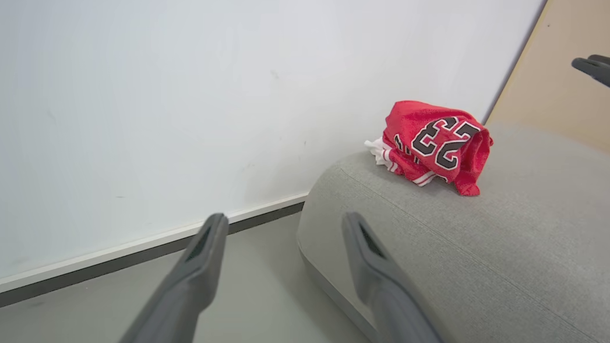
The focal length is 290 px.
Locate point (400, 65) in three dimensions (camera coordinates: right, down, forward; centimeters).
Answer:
(28.8, -31.9, 91.4)

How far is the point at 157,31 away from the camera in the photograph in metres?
0.463

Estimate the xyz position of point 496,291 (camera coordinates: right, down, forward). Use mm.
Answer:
(250, 157, 371)

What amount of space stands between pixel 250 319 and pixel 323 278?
18.1 cm

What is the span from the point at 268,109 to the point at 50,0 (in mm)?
421

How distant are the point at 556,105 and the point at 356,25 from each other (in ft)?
3.481

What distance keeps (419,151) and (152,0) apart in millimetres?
487

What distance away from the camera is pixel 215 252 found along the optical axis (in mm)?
83

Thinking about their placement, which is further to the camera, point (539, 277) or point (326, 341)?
point (326, 341)

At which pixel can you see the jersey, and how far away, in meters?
(436,142), 0.467 meters

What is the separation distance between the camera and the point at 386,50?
84.6cm

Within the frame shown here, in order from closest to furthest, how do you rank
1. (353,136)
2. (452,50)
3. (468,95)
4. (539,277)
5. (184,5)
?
1. (539,277)
2. (184,5)
3. (353,136)
4. (452,50)
5. (468,95)

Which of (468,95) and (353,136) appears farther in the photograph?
(468,95)

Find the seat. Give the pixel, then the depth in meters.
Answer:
(517, 255), 0.391 meters

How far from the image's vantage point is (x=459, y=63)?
113.6 centimetres

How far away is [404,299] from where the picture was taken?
69mm

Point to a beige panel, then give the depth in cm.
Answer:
(577, 34), 116.8 cm

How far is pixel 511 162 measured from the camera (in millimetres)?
614

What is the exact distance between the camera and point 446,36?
99.7cm

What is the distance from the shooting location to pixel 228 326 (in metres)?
0.549
